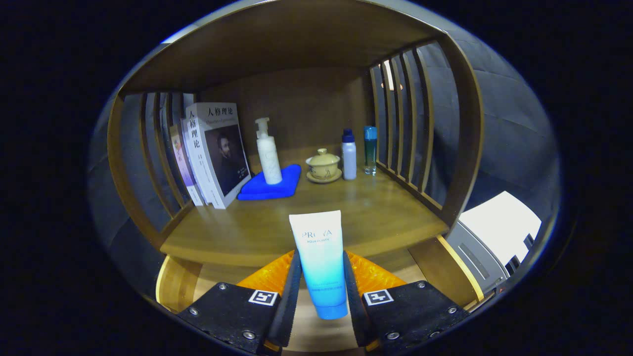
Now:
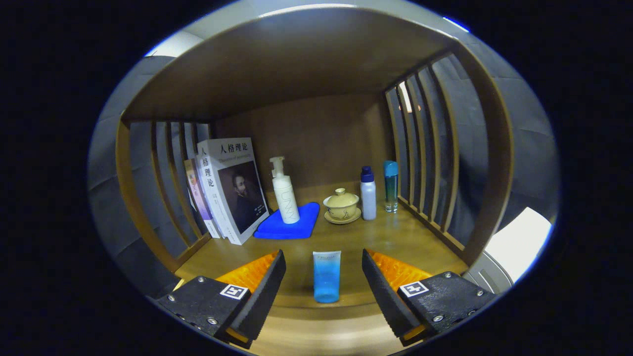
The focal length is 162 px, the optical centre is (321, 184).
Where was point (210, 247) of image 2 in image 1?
[194, 215]
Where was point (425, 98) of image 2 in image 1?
[407, 78]
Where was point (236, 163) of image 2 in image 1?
[221, 126]
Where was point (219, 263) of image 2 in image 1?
[202, 230]
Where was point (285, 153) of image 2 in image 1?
[270, 116]
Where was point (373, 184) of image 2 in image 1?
[353, 144]
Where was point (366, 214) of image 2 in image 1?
[347, 174]
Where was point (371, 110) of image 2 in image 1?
[354, 82]
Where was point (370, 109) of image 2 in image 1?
[353, 81]
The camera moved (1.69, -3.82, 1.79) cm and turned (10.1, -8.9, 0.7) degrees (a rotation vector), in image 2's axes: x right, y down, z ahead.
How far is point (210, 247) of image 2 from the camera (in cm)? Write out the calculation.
Match in image 1: (194, 215)
Lens distortion: too large to triangulate
Depth: about 29.9 cm
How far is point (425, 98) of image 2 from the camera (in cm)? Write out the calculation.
Match in image 1: (407, 78)
Lens distortion: too large to triangulate
Depth: about 19.4 cm
